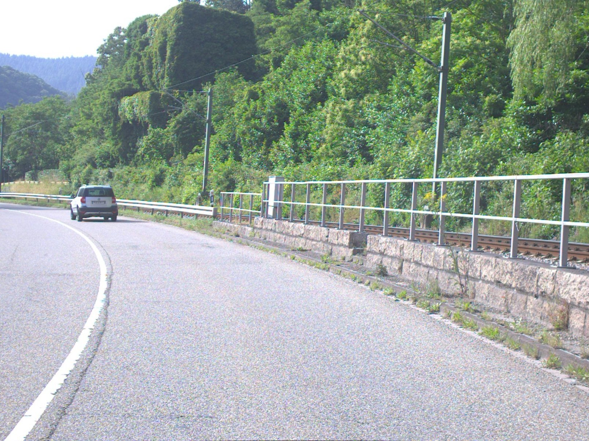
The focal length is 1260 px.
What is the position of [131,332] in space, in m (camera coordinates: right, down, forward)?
(-1.77, 1.22, 13.73)

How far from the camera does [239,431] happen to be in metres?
8.13

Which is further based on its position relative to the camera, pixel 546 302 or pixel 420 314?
pixel 420 314

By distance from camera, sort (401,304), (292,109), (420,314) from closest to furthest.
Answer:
(420,314), (401,304), (292,109)

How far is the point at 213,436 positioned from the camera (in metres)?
8.03

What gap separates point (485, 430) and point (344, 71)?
2509 inches

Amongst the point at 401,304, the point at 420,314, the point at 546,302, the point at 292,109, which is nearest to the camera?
the point at 546,302

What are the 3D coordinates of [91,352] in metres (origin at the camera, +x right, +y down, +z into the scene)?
(-1.95, 1.26, 12.10)

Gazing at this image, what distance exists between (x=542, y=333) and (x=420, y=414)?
4511mm

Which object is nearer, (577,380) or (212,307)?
(577,380)

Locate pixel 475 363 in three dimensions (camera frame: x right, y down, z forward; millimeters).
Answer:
(1642, 1290, 11426)

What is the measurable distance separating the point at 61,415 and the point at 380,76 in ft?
192

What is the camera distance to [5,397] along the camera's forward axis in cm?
951

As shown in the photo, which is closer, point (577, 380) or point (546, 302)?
point (577, 380)

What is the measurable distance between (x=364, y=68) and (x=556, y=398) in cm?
5476

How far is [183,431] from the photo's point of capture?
814 cm

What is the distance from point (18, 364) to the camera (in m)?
11.3

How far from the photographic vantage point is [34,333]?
44.9 ft

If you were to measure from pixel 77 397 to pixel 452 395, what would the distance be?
9.29ft

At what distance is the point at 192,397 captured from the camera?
9.52 metres

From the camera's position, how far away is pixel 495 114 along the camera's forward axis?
50957 millimetres

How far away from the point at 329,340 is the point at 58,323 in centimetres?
342

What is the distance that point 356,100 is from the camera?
6723 cm
